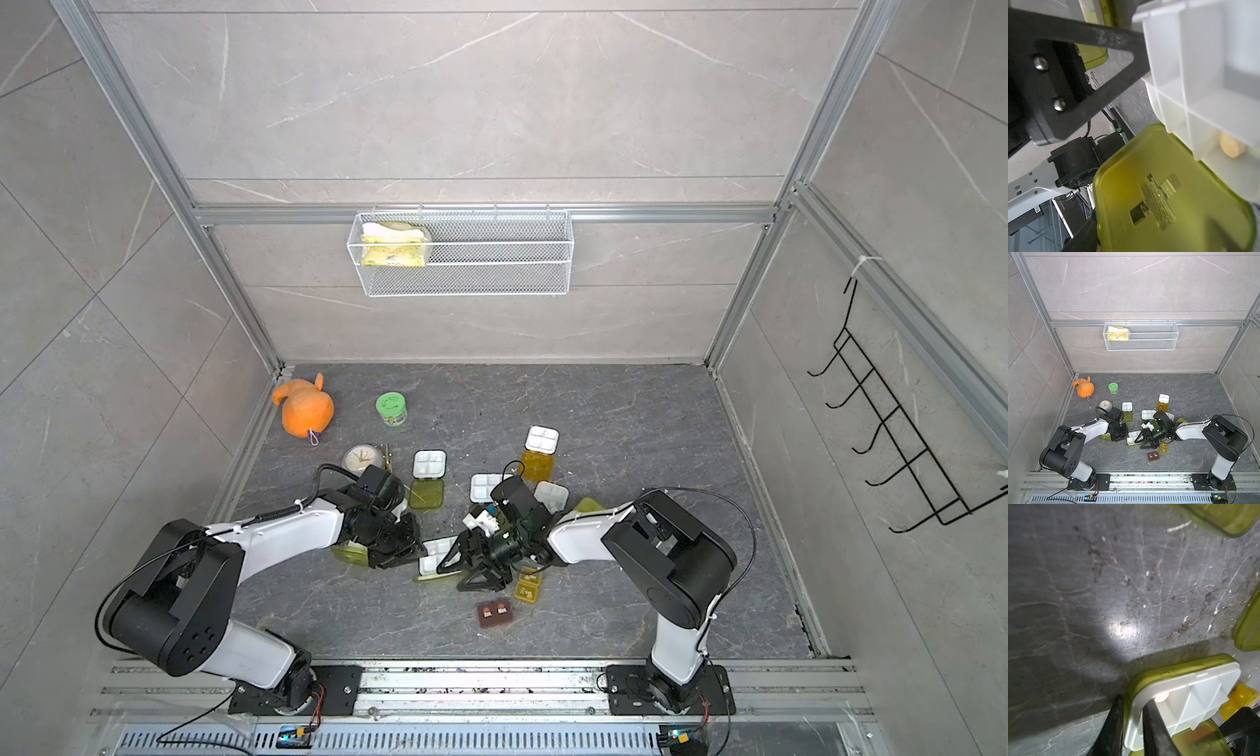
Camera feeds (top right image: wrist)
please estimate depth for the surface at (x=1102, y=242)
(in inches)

3.6 in

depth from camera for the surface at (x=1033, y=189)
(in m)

0.319 m

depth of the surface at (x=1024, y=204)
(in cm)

31.8 cm

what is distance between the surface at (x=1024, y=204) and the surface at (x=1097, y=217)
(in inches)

11.3 in

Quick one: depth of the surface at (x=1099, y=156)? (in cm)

35.2 cm

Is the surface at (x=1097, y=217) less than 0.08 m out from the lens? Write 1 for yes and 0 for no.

0

